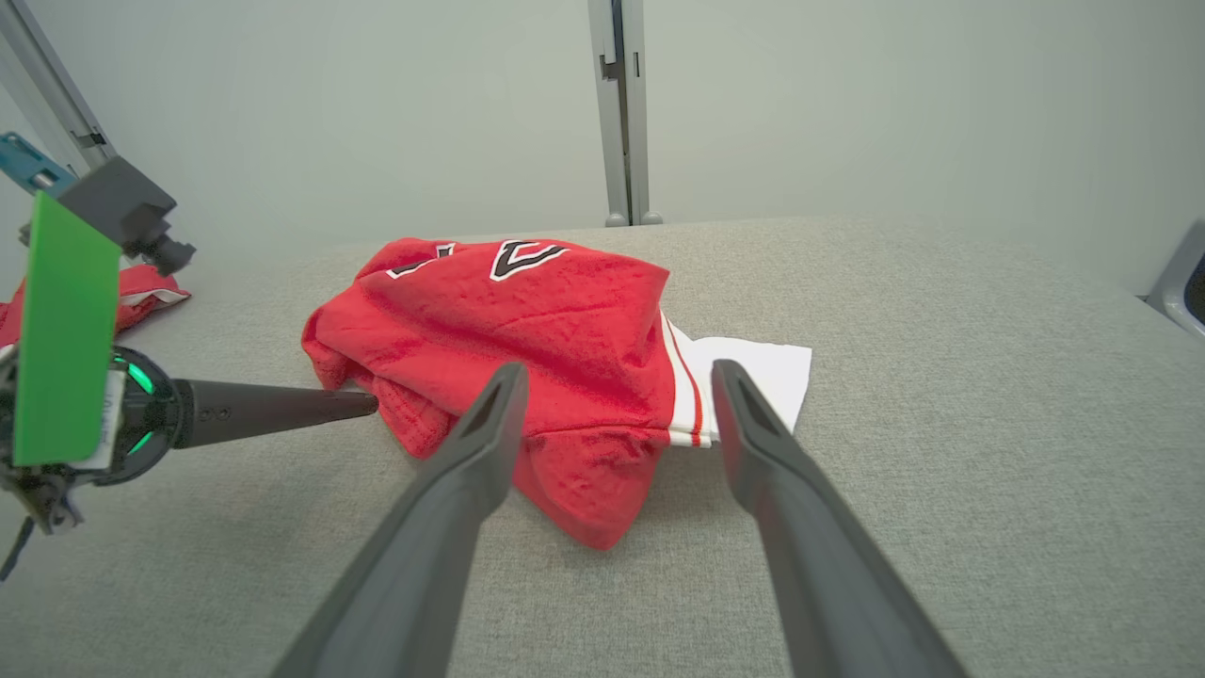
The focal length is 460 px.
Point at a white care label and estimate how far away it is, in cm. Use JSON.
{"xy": [115, 382], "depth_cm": 14.5}
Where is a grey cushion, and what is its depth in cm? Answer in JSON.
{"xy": [1002, 427], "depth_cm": 25.5}
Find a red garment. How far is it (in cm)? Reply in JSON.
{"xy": [454, 309], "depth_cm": 24.3}
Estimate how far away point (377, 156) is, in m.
0.860
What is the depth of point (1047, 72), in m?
0.681
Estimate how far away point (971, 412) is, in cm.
26.5
